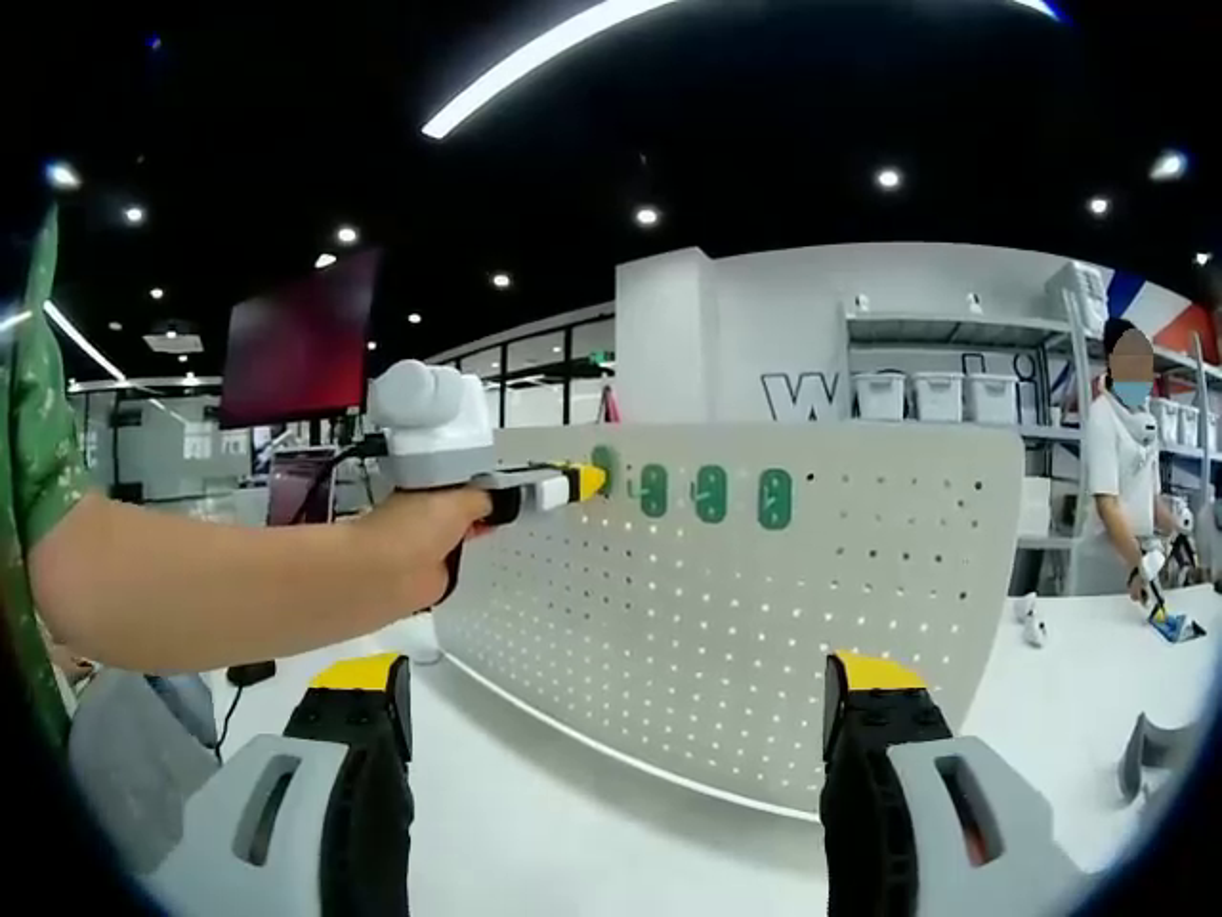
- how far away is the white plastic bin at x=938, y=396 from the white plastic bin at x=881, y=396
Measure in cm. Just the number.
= 32.1
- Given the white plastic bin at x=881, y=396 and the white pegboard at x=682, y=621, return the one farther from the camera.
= white plastic bin
